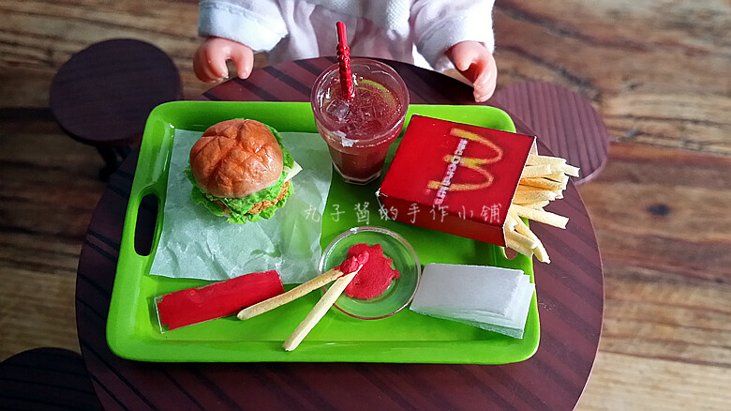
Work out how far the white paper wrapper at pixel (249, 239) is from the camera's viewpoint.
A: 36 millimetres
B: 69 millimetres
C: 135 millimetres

C: 135 millimetres

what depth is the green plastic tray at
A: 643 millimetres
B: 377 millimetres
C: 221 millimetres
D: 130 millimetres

D: 130 millimetres

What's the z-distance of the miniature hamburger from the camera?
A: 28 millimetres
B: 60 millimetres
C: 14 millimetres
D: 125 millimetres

D: 125 millimetres

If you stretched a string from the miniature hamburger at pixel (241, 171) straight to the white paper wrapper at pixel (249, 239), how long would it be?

14 millimetres

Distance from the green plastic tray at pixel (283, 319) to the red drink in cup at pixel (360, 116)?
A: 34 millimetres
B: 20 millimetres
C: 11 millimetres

A: 34 millimetres

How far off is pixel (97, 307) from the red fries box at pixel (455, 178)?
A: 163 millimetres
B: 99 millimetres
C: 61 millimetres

C: 61 millimetres

